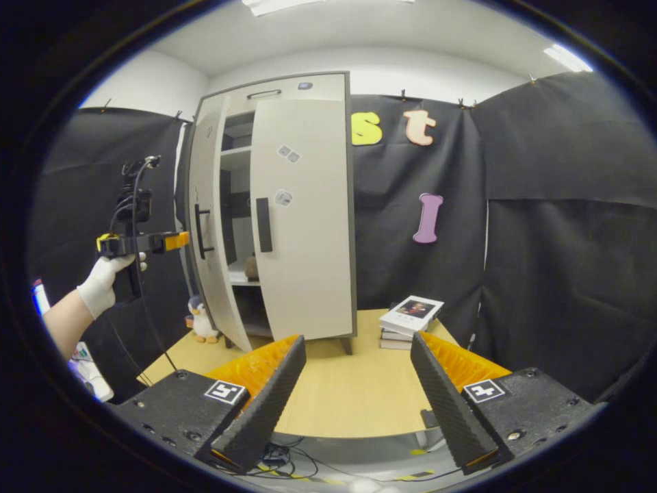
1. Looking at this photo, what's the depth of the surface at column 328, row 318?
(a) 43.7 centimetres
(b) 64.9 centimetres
(b) 64.9 centimetres
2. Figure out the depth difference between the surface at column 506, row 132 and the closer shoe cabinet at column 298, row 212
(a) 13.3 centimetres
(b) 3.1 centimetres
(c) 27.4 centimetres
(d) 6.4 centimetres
(a) 13.3 centimetres
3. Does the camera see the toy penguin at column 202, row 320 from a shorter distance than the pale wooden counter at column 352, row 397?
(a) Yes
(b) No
(b) No
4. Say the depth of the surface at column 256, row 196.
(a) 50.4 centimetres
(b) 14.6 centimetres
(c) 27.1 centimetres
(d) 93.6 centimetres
(a) 50.4 centimetres
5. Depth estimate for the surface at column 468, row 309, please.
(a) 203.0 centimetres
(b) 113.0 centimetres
(b) 113.0 centimetres
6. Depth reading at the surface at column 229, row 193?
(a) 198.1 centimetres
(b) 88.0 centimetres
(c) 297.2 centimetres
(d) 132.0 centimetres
(b) 88.0 centimetres
